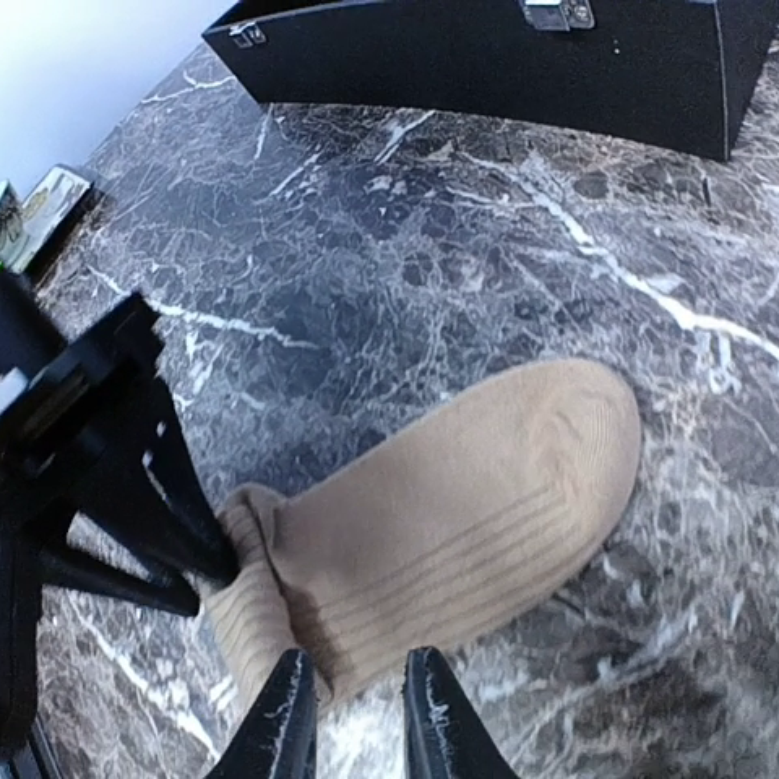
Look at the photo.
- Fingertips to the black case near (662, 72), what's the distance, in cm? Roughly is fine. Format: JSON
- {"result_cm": 22}
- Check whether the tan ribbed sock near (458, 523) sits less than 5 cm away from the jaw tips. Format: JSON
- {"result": false}
